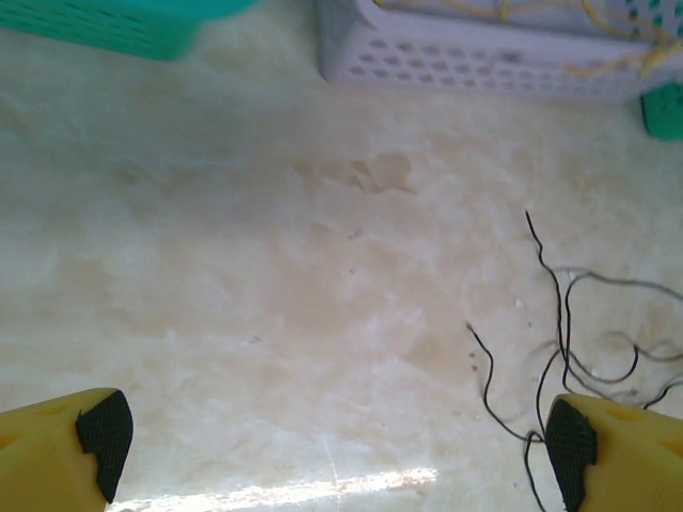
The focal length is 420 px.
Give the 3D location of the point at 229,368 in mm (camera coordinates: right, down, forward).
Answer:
(-57, 59, 227)

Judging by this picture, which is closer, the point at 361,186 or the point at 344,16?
the point at 344,16

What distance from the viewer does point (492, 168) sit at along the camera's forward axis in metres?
0.287

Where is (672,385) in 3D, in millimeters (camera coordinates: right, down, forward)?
(262, 98, 321)

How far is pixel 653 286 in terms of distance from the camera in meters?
0.323

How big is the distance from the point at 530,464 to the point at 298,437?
0.162 m

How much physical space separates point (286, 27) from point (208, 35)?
4.7 centimetres

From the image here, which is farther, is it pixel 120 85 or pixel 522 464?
pixel 522 464

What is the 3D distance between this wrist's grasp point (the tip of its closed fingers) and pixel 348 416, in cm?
16.2

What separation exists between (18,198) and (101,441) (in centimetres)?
17.4

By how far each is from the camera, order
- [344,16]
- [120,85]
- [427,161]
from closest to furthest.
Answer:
[344,16] < [120,85] < [427,161]

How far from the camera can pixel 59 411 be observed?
0.258 ft

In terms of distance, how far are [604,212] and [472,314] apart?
140mm

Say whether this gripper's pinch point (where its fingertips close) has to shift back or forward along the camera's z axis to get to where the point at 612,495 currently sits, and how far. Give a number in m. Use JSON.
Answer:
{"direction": "back", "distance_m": 0.021}

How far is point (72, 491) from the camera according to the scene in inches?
2.98

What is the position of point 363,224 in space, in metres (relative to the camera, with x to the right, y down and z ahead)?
(0.018, -0.021, 0.256)

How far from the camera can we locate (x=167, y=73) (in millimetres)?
229

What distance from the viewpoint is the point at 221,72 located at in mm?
238

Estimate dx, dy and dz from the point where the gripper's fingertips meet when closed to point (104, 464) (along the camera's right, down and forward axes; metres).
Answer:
(-0.048, 0.008, -0.008)

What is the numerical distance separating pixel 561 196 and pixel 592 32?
5.19 inches

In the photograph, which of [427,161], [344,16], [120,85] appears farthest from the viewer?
[427,161]

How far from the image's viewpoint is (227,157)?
236 millimetres

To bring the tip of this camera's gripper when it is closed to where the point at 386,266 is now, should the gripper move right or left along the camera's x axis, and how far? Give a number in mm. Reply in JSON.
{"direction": "right", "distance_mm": 31}

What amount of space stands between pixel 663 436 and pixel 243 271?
196 mm

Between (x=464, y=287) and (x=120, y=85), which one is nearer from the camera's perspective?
(x=120, y=85)

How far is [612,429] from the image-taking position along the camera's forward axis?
0.241 feet

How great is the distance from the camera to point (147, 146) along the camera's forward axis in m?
0.224
